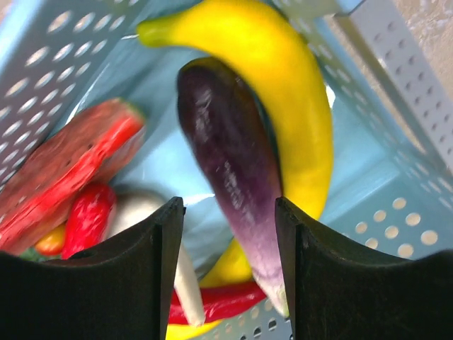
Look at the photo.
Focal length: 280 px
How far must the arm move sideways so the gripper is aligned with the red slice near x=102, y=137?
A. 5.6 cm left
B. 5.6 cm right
A. 5.6 cm left

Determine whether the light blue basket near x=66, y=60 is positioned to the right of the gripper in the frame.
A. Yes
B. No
B. No

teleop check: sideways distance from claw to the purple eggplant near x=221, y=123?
0.4 cm left.

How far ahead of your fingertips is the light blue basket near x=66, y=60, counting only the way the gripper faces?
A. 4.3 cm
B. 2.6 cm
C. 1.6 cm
B. 2.6 cm

